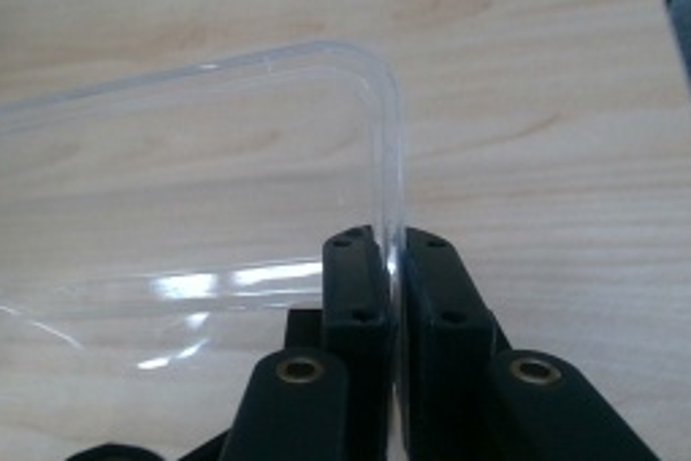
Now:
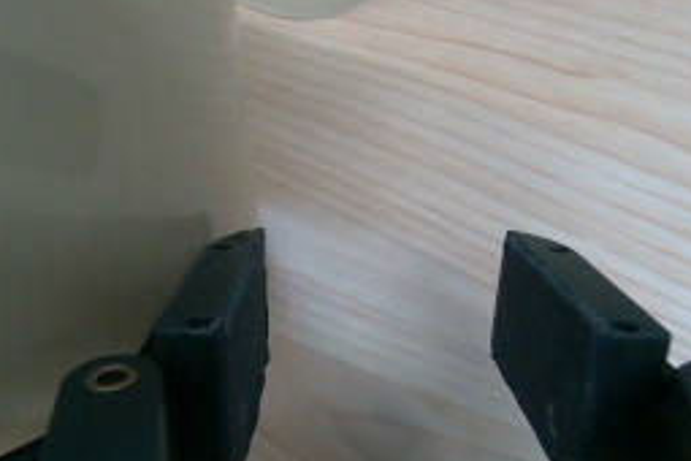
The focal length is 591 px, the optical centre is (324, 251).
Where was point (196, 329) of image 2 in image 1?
on the gripper
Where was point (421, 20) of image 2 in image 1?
out of view
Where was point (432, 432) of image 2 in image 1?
out of view
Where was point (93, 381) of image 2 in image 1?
on the gripper
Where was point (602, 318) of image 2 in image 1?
on the gripper
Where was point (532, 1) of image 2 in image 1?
out of view
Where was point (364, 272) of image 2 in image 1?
out of view
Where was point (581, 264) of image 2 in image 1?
on the gripper
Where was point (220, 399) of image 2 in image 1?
on the gripper
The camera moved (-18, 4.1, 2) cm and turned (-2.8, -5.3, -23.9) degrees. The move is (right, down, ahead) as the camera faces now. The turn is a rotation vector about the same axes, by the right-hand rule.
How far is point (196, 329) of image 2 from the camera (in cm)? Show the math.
In image 1: it moves with the camera, so can't triangulate
Depth by eye ≈ 7.2 cm
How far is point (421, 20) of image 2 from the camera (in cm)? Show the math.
In image 1: out of view, so can't triangulate
Depth by eye ≈ 20.1 cm
